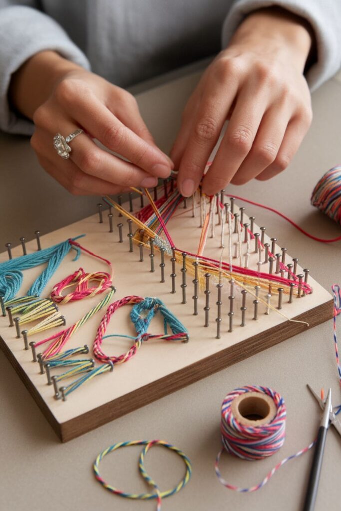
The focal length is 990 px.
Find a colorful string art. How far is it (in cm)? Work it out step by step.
Location: (232, 250)
Endpoints: (104, 197), (309, 293)
Size in the image = √((309 - 104)² + (293 - 197)²) = 226 px
Physical size ≈ 19.2 cm
Distance = focal length × physical size / size in the image = 990 × 19.2 / 226 = 84.1 cm
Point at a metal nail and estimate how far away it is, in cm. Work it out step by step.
Location: (218, 310)
Endpoints: (218, 338), (219, 282)
Size in the image = √((219 - 218)² + (338 - 282)²) = 56 px
Physical size ≈ 4.4 cm
Distance = focal length × physical size / size in the image = 990 × 4.4 / 56 = 77.8 cm
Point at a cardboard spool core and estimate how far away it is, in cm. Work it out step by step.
Location: (253, 408)
Endpoints: (231, 407), (276, 409)
Size in the image = √((276 - 231)² + (409 - 407)²) = 45 px
Physical size ≈ 3.2 cm
Distance = focal length × physical size / size in the image = 990 × 3.2 / 45 = 70.4 cm
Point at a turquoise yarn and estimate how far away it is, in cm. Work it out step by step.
Location: (149, 313)
Endpoints: (131, 310), (187, 331)
Size in the image = √((187 - 131)² + (331 - 310)²) = 60 px
Physical size ≈ 4.7 cm
Distance = focal length × physical size / size in the image = 990 × 4.7 / 60 = 77.5 cm
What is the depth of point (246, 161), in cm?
85.6
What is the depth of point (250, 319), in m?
0.783
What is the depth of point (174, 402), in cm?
74.1
